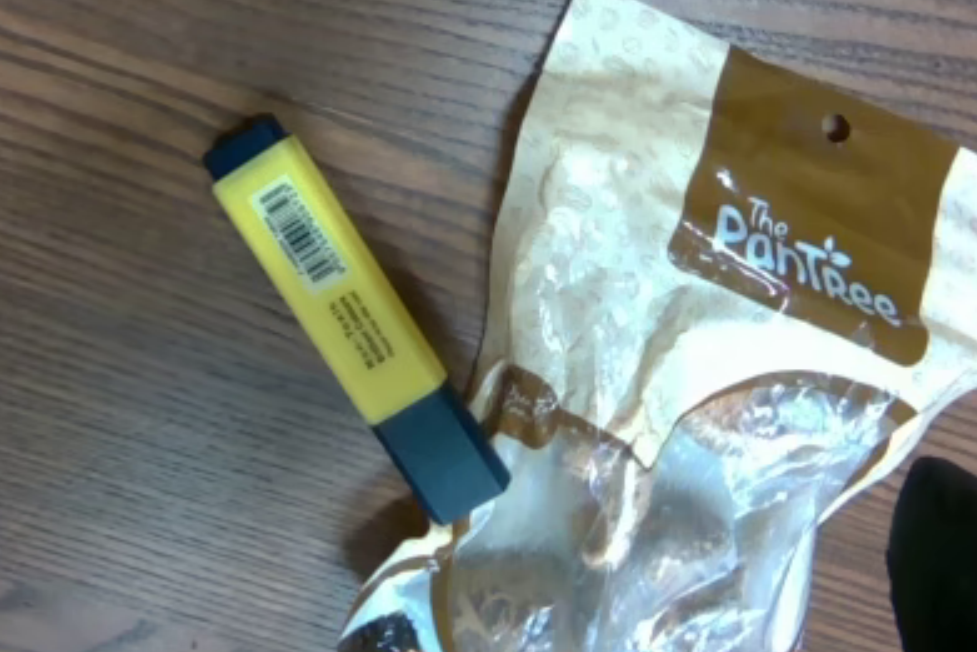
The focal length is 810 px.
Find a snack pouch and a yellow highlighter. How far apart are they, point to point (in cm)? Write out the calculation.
Snack pouch: pixel (780, 271), depth ≈ 19.6 cm
Yellow highlighter: pixel (271, 186), depth ≈ 20.3 cm
Gap across the image ≈ 12.6 cm
Depth gap = 20.3 - 19.6 = 0.7 cm
Total distance = sqrt(gap across the image^2 + depth gap^2) = sqrt(12.6^2 + 0.7^2) = 12.6 cm
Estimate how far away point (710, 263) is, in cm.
19.6
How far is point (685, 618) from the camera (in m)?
0.215
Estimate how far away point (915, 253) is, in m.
0.205
